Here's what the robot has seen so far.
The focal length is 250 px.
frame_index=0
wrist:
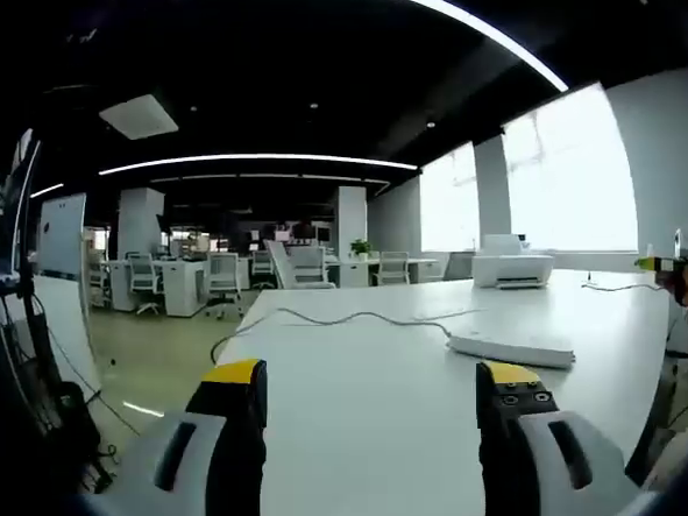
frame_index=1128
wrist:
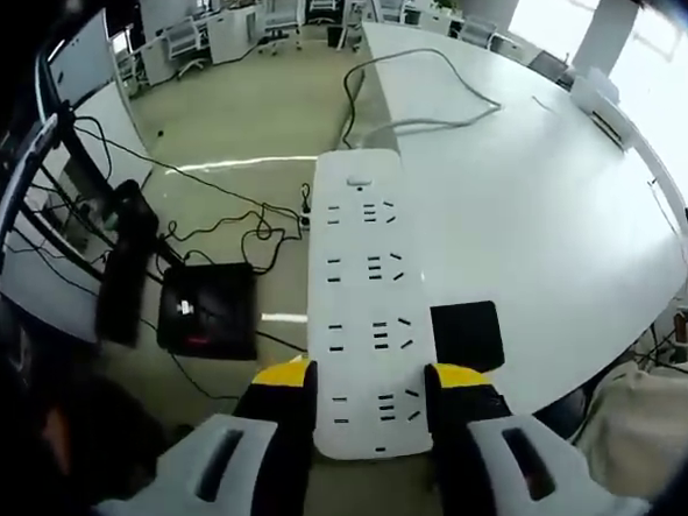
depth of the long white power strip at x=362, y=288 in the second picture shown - 0.5 ft
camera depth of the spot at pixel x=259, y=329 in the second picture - 2.8 ft
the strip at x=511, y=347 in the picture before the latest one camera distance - 1.0 ft
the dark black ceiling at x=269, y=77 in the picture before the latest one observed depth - 6.5 ft
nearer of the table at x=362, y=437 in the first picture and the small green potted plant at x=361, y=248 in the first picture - the table
